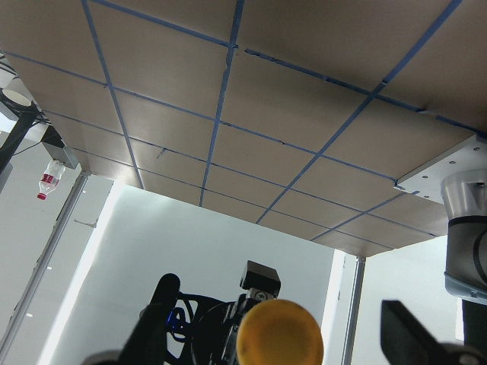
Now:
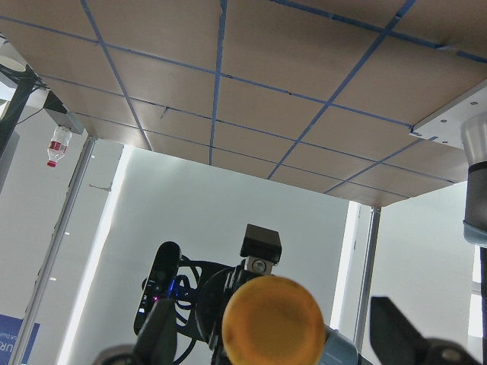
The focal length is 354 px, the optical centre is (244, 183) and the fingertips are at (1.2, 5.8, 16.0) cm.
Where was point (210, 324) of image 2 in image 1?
[206, 356]
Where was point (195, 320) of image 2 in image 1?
[191, 352]
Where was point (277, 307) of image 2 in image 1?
[285, 326]
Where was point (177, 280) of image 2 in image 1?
[174, 313]
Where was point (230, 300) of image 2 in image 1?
[243, 319]
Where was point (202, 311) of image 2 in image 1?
[196, 344]
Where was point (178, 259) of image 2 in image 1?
[177, 291]
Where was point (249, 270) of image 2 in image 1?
[254, 299]
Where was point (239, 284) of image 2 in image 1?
[246, 309]
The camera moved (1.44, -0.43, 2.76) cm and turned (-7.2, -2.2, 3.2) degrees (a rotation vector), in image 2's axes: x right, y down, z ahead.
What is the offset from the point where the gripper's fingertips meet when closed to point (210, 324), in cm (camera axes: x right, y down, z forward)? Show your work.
Same point in image 1: (206, 356)
Lens distortion: small
Corrected for the turn = (206, 356) rotated by (7.2, 2.2, -3.2) degrees = (229, 305)
Shift in x = 229 - 210 = 19 px
Pixels from centre = 229 - 244 = -15 px
Depth = (focal length × move right - pixels from centre × move ahead) / shift = (354 × 1.44 - (-15) × 2.76) / 19 = (509.76 - (-41.4)) / 19 = 551.16 / 19 = 29.0 cm
Right of the camera = (x - centre x) × depth / focal length = (210 - 244) × 29.0 / 354 = -2.8 cm
Down from the camera = (y - centre y) × depth / focal length = (324 - 183) × 29.0 / 354 = 11.6 cm
From the fingertips = (right, down, depth) - fingertips = (-2.8, 11.6, 29.0) - (1.2, 5.8, 16.0) = (-4.0, 5.8, 13.0) cm
Would the fingertips close on that exact spot? no
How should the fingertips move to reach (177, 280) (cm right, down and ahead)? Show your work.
Same point in image 1: (174, 313)
Lens distortion: small
Corrected for the turn = (174, 313) rotated by (7.2, 2.2, -3.2) degrees = (196, 267)
Shift in x = 196 - 177 = 19 px
Pixels from centre = 196 - 244 = -48 px
Depth = (focal length × move right - pixels from centre × move ahead) / shift = (354 × 1.44 - (-48) × 2.76) / 19 = (509.76 - (-132.48)) / 19 = 642.24 / 19 = 33.8 cm
Right of the camera = (x - centre x) × depth / focal length = (177 - 244) × 33.8 / 354 = -6.4 cm
Down from the camera = (y - centre y) × depth / focal length = (280 - 183) × 33.8 / 354 = 9.3 cm
From the fingertips = (right, down, depth) - fingertips = (-6.4, 9.3, 33.8) - (1.2, 5.8, 16.0) = (-7.6, 3.5, 17.8) cm
Would the fingertips close on that exact spot? no
